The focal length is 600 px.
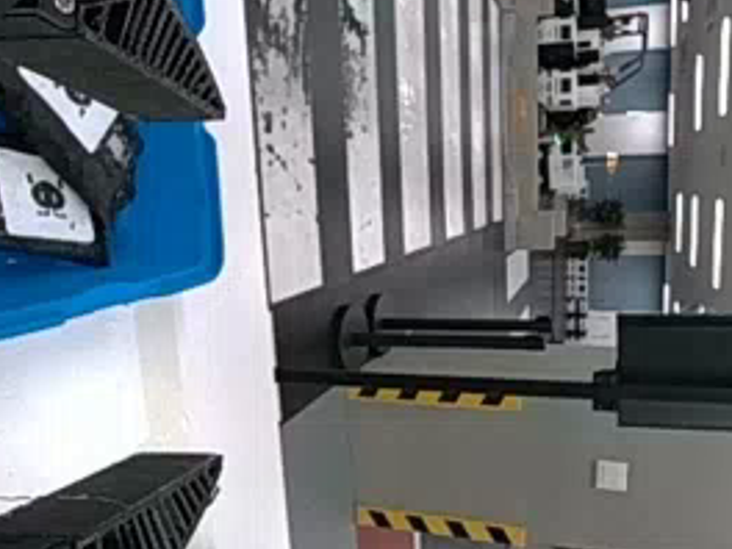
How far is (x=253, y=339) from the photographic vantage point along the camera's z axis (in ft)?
2.27

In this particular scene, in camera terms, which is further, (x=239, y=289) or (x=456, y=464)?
(x=456, y=464)

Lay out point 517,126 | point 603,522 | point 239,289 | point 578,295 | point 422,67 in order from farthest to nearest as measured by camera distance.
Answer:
point 578,295
point 517,126
point 422,67
point 603,522
point 239,289

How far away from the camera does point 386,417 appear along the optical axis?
2.70 meters

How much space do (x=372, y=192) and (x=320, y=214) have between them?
57.3 centimetres

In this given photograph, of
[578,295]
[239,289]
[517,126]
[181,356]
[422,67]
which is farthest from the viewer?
[578,295]

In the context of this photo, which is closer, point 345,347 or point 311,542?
point 311,542

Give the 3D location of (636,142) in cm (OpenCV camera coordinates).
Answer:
(535.6, -262.4, 1136.8)

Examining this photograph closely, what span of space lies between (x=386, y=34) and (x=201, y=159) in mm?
2945

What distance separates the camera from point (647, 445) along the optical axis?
89.24 inches

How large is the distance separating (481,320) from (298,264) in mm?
915

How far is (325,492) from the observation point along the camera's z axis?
254.9 centimetres

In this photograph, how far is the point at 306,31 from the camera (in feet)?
7.85

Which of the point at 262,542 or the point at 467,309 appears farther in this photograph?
the point at 467,309

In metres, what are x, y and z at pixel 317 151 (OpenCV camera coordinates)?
(-0.188, -0.500, 2.484)

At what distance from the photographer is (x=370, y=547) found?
9.965 ft

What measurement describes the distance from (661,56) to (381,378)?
454.58 inches

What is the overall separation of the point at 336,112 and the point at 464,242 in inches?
97.79

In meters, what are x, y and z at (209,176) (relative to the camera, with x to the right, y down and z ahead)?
(-0.125, -0.080, 0.506)

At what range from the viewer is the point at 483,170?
5.59 metres

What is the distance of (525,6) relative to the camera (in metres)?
6.43

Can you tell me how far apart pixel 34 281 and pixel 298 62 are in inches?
82.27

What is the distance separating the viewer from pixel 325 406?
254.6 centimetres
